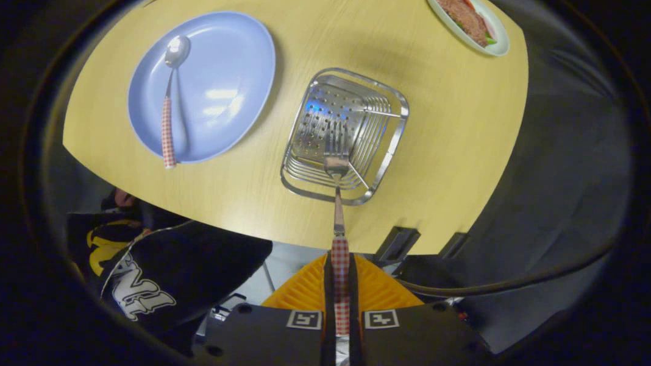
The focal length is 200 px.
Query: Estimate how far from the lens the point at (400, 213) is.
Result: 28.7 cm
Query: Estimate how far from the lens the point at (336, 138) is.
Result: 22.8 cm
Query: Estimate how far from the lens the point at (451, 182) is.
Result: 28.1 cm
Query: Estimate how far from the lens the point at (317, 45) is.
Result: 18.0 cm
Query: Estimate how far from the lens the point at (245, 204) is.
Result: 24.8 cm
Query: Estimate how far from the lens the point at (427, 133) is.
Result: 24.2 cm
